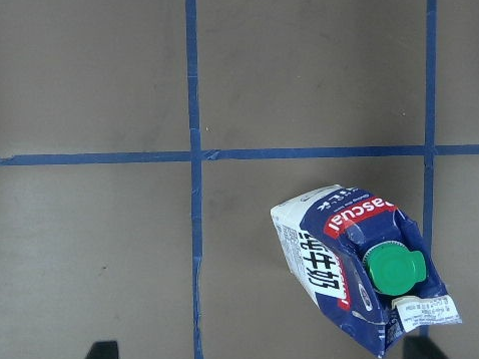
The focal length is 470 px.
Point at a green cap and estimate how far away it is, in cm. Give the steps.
Pixel: (396, 268)
Endpoints: (371, 277), (423, 256)
Size in pixels = √((423 − 371)² + (277 − 256)²) = 56 px
Actual size ≈ 3.5 cm
Depth = focal length × actual size ÷ size in pixels = 470 × 3.5 ÷ 56 = 29.4 cm
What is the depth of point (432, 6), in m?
0.46
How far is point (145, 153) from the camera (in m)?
0.46
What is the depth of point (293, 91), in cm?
46.1
